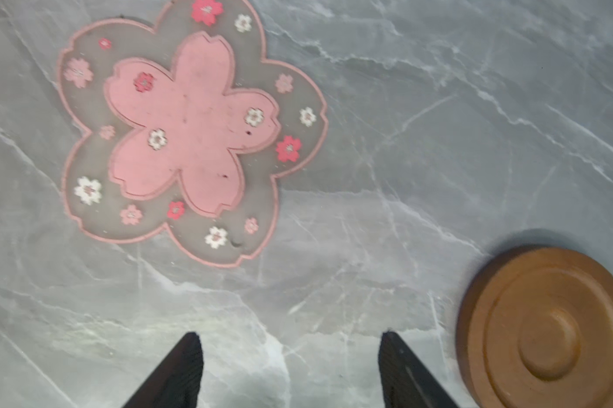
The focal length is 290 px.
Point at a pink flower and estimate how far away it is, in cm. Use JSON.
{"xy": [189, 126], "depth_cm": 17.2}
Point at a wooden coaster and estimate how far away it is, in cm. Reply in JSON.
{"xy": [547, 349], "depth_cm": 17.7}
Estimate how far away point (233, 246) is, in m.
0.17
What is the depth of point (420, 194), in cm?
18.2
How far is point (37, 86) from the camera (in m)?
0.17
